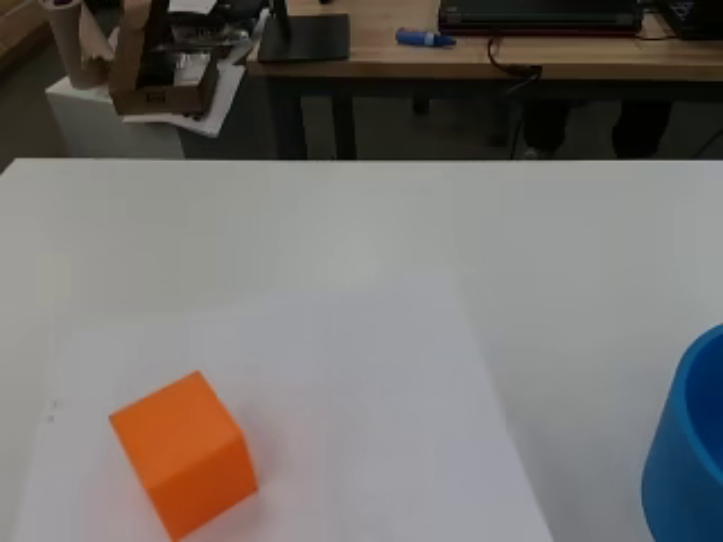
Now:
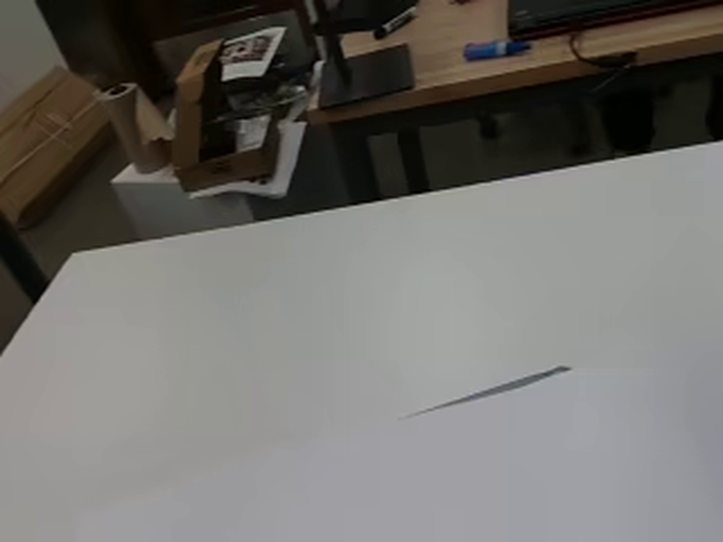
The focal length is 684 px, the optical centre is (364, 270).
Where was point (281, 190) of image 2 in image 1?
[213, 130]
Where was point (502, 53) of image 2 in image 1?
[430, 43]
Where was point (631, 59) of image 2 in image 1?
[538, 72]
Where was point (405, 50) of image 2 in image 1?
[345, 21]
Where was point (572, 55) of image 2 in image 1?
[488, 58]
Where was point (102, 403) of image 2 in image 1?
[31, 288]
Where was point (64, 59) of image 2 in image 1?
out of view
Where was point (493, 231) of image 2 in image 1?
[379, 201]
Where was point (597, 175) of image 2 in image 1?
[469, 170]
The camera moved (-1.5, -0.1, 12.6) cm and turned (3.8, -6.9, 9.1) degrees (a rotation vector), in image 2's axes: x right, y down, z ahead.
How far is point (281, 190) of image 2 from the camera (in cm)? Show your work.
Same point in image 1: (213, 130)
Lens distortion: small
Without the rotation = (213, 130) rotated by (-3.8, 6.9, -9.1) degrees = (282, 197)
Shift in y = 197 − 190 = 7 px, too small to triangulate
Estimated depth ≈ 122.7 cm
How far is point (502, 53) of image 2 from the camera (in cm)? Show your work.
Same point in image 1: (430, 43)
Lens distortion: small
Without the rotation = (430, 43) rotated by (-3.8, 6.9, -9.1) degrees = (479, 75)
Shift in x = 479 − 502 = -23 px
Pixels from centre = 479 − 364 = 115 px
Depth = (focal length × move right − pixels from centre × move ahead) / shift = (684 × (-1.5) − 115 × 12.6) / (-23) = (-1026 − 1449) / (-23) = -2475 / (-23) = 107.6 cm
